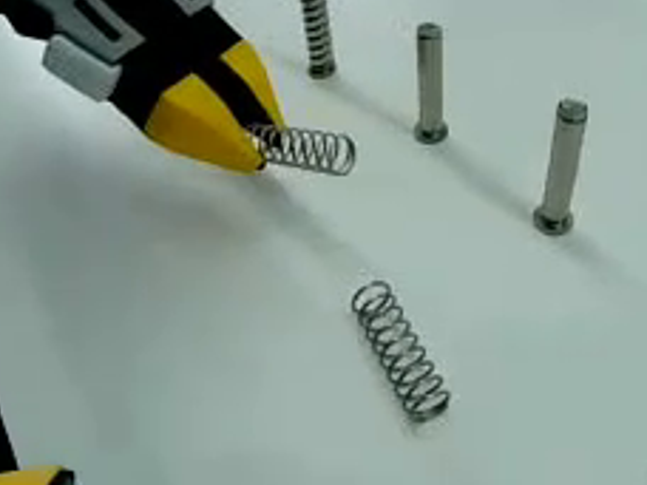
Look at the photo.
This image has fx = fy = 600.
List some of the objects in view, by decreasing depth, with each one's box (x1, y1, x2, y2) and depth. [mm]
1. metal bolt: [414, 23, 448, 145], 288 mm
2. metal bolt: [533, 99, 587, 235], 238 mm

